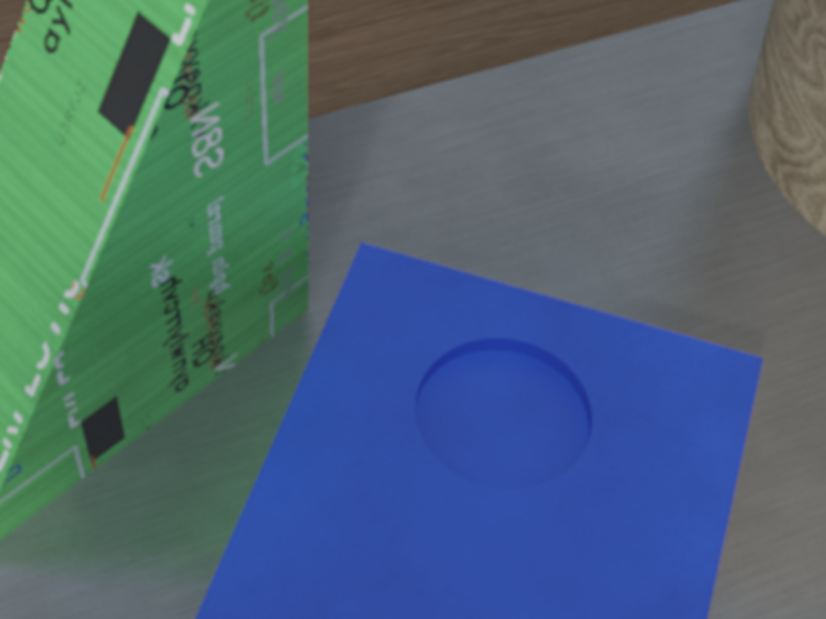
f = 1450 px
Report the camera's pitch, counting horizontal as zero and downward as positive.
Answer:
54 degrees.
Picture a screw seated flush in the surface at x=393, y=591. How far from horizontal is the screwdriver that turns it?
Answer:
90 degrees.
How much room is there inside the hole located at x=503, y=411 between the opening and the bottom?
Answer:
0.5 cm.
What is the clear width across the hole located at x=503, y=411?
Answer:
4.3 cm.
